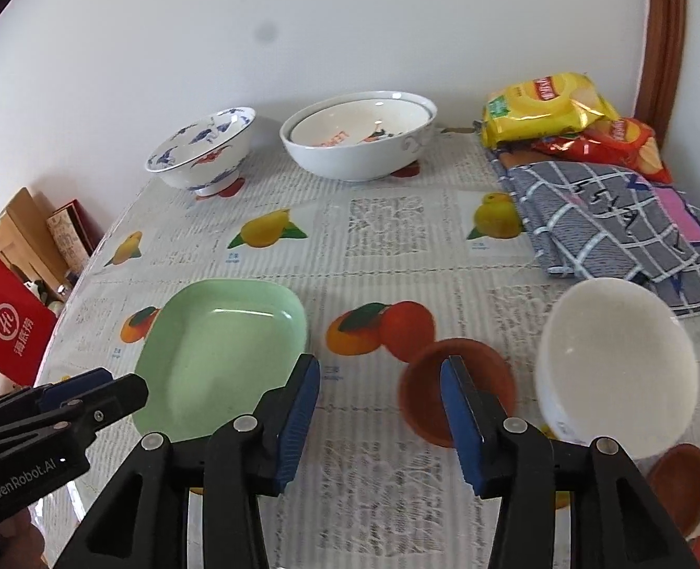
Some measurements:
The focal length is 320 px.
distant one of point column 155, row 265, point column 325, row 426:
Point column 155, row 265
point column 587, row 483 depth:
5.0 centimeters
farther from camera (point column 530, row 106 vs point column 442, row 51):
Point column 442, row 51
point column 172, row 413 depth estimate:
21.0 centimeters
